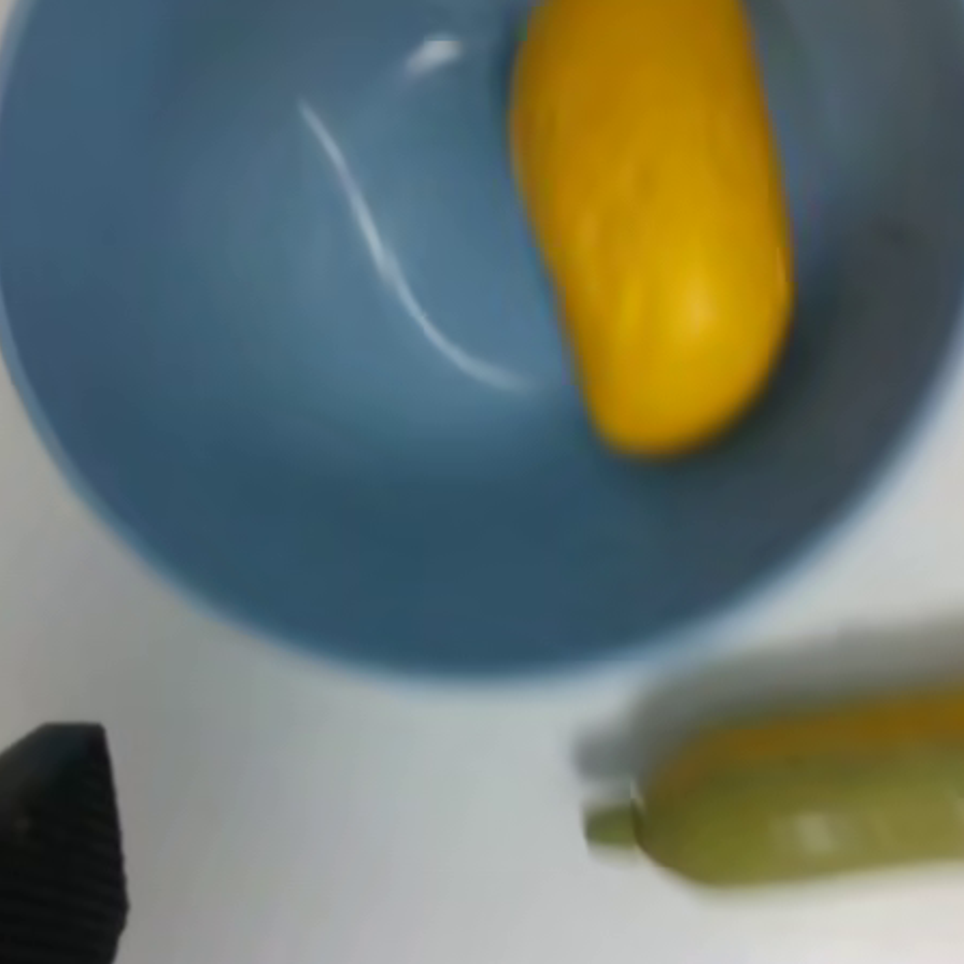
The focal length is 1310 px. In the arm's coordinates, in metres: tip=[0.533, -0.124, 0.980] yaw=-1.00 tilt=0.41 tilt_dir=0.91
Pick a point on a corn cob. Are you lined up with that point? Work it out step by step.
Corn cob: pixel (928, 782)
Spot straight below the gripper: (653, 637)
Offset right in the image ≈ 0.061 m
Offset up in the image ≈ -0.039 m
Image right, in the arm's axes = (cos(yaw), sin(yaw)) = (cos(-1.00), sin(-1.00)) = (0.540, -0.841)
Image up, in the arm's axes = (-sin(yaw), cos(yaw)) = (0.841, 0.540)
Move = offset right · image right + offset up · image up = 0.061 · (0.540, -0.841) + (-0.039) · (0.841, 0.540) = (0.000, -0.072) m
Goal = tip + move = (0.533, -0.124) + (0.000, -0.072) = (0.533, -0.196) m
Length of the move = √(0.000² + (-0.072)²) = 0.072 m
Lined up (within 0.02 m)? 0.072 ≥ 0.02, so no
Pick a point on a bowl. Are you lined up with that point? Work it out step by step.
Bowl: pixel (177, 401)
Spot straight below the gripper: (653, 637)
Offset right in the image ≈ -0.112 m
Offset up in the image ≈ 0.048 m
Image right, in the arm's axes = (cos(yaw), sin(yaw)) = (cos(-1.00), sin(-1.00)) = (0.540, -0.841)
Image up, in the arm's axes = (-sin(yaw), cos(yaw)) = (0.841, 0.540)
Move = offset right · image right + offset up · image up = -0.112 · (0.540, -0.841) + 0.048 · (0.841, 0.540) = (-0.020, 0.120) m
Goal = tip + move = (0.533, -0.124) + (-0.020, 0.120) = (0.513, -0.004) m
Length of the move = √((-0.020)² + 0.120²) = 0.122 m
Lined up (within 0.02 m)? 0.122 ≥ 0.02, so no
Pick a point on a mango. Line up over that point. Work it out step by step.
Mango: pixel (655, 199)
Spot straight below the gripper: (653, 637)
Offset right in the image ≈ -0.001 m
Offset up in the image ≈ 0.090 m
Image right, in the arm's axes = (cos(yaw), sin(yaw)) = (cos(-1.00), sin(-1.00)) = (0.540, -0.841)
Image up, in the arm's axes = (-sin(yaw), cos(yaw)) = (0.841, 0.540)
Move = offset right · image right + offset up · image up = -0.001 · (0.540, -0.841) + 0.090 · (0.841, 0.540) = (0.075, 0.049) m
Goal = tip + move = (0.533, -0.124) + (0.075, 0.049) = (0.608, -0.075) m
Length of the move = √(0.075² + 0.049²) = 0.090 m
Lined up before the move (within 0.02 m)? 0.090 ≥ 0.02, so no
